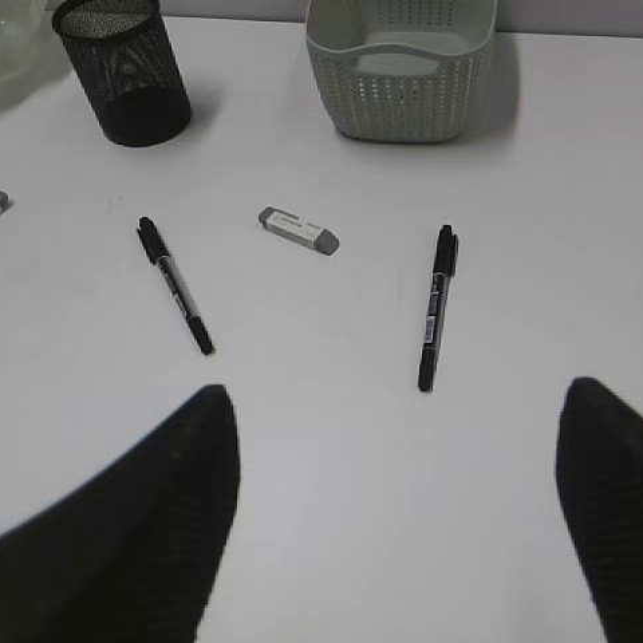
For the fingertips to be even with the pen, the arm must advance 29.3 centimeters.
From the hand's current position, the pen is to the right.
